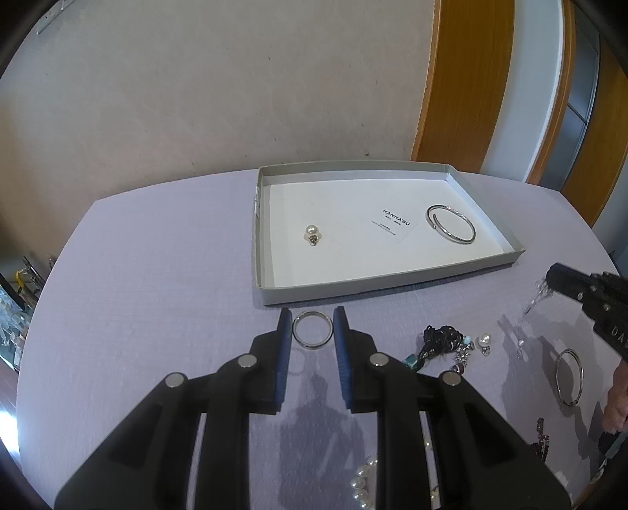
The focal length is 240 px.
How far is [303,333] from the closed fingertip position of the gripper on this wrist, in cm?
4.7

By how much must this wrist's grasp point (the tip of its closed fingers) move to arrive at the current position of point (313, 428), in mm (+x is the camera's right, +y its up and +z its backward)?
(1, -80, -2)

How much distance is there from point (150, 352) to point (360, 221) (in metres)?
0.250

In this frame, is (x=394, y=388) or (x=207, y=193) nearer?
(x=394, y=388)

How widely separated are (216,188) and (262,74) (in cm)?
17.6

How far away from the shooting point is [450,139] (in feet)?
1.090

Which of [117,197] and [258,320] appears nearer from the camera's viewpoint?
[258,320]

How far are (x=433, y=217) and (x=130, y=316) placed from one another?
352 mm

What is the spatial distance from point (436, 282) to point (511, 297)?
0.102m

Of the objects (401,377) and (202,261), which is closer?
(401,377)

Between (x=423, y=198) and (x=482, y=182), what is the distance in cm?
18.9

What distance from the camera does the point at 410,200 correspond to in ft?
0.975

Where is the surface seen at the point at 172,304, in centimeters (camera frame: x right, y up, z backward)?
(-12.9, -4.3, -19.2)

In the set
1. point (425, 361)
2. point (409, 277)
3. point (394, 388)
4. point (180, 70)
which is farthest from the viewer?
point (180, 70)

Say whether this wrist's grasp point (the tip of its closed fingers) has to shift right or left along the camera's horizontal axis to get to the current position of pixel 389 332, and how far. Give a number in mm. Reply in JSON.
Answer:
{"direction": "right", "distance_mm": 62}

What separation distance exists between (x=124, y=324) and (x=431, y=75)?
1.632 feet

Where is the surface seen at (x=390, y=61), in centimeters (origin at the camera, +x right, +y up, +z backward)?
(11.1, 28.2, -24.7)

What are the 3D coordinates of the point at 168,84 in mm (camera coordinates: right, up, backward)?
(-207, 249, -232)

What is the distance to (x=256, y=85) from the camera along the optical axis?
26.6 cm

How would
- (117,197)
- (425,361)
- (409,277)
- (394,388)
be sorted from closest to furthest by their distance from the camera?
(394,388), (425,361), (409,277), (117,197)

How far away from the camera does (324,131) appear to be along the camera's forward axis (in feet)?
1.097

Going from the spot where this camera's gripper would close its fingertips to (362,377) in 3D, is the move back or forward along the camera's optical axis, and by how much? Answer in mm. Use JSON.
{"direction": "back", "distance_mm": 60}

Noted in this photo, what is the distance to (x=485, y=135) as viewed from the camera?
319 millimetres

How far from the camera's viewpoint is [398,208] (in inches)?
11.16

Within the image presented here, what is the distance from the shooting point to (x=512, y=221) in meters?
0.288

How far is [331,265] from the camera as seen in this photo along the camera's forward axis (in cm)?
22.4

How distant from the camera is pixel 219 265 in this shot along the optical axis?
0.223 meters
